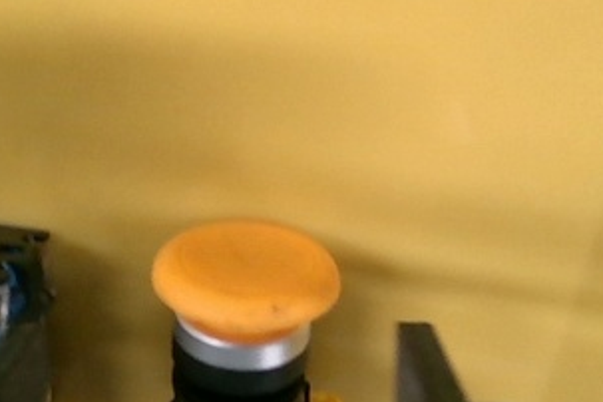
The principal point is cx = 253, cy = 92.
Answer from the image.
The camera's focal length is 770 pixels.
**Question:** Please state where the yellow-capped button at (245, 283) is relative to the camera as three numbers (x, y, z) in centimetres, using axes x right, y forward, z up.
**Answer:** -0.2, 15.2, -3.8

